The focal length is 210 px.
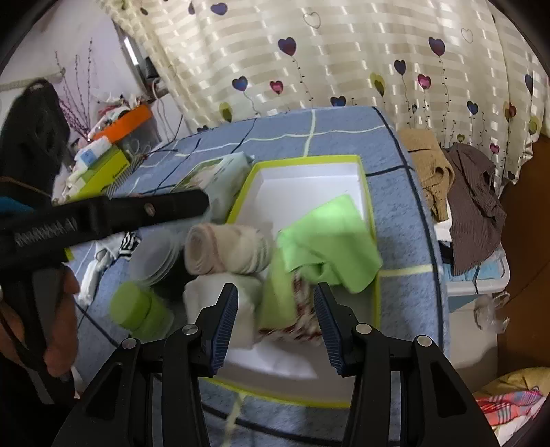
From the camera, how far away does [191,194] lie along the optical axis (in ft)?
0.385

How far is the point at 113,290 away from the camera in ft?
0.869

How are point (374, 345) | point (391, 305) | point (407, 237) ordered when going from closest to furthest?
point (374, 345)
point (391, 305)
point (407, 237)

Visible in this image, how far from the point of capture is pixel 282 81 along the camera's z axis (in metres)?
0.527

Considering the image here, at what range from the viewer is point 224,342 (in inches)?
3.19

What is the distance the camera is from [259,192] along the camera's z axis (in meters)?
0.307

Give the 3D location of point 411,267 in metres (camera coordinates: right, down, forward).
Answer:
(0.130, 0.032, 0.169)

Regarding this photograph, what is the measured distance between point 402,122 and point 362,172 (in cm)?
45.5

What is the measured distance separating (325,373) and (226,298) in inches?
4.28

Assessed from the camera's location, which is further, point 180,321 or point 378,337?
point 180,321

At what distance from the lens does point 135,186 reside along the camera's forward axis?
0.506m

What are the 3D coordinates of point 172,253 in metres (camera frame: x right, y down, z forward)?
(-0.104, 0.020, 0.198)

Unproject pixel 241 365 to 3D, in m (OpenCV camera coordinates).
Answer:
(-0.029, 0.116, 0.159)

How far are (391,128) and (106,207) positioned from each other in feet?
1.450

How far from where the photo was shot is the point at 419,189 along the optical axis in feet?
0.717

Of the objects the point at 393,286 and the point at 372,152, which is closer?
the point at 393,286

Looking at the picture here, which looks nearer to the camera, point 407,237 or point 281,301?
point 281,301

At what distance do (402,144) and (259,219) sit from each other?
0.888 feet

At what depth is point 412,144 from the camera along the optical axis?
0.408 metres

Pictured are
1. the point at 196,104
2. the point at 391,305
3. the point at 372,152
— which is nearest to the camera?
the point at 391,305

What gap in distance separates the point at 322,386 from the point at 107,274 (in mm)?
382

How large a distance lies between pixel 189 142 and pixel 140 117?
341 millimetres

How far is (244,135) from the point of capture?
1.606 ft
